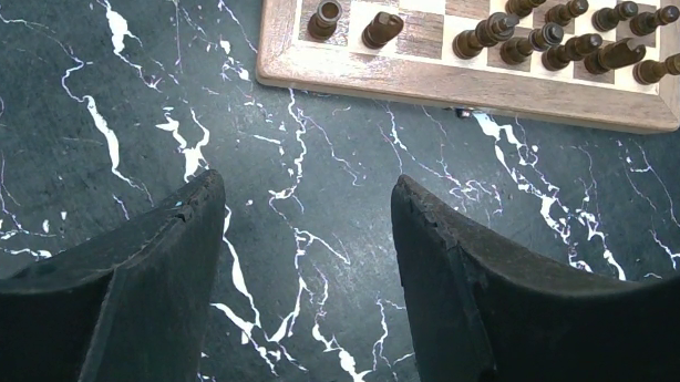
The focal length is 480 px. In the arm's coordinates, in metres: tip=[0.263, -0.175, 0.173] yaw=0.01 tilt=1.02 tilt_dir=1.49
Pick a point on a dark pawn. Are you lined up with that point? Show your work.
Dark pawn: at (610, 16)
Going straight down, the gripper lands at: (272, 186)
Error right in the image: about 0.216 m
Error up in the image: about 0.112 m
Image right, in the arm's axes = (cos(yaw), sin(yaw)) = (cos(0.01), sin(0.01)) = (1.000, 0.010)
Image up, in the arm's axes = (-sin(yaw), cos(yaw)) = (-0.010, 1.000)
Move = error right * image right + error up * image up = 0.216 * (1.000, 0.010) + 0.112 * (-0.010, 1.000) = (0.215, 0.114) m
Goal = tip + move = (0.263, -0.175) + (0.215, 0.114) = (0.478, -0.061) m
Distance to move = sqrt(0.215^2 + 0.114^2) = 0.243 m
Lined up (within 0.02 m)? 0.243 >= 0.02, so no
